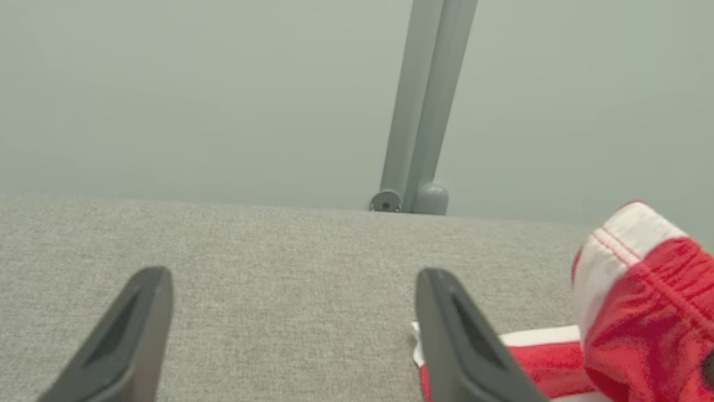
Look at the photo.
Pixel x=269, y=359 is how far from the camera, in cm?
24.9 cm.
distance from camera to pixel x=356, y=137, in cm?
69.7 cm.
Estimate depth: pixel x=692, y=364. Report lengths in cm.
17.4 cm.
What's the depth of pixel x=699, y=128 in this frame, in cm?
77.2 cm.
How far back from the lens is pixel x=180, y=178, in cm?
68.3 cm.
How far back from the lens is pixel x=57, y=87, in cm?
61.4 cm.
Say the depth of pixel x=656, y=151. Report lengths in cm.
77.8 cm.
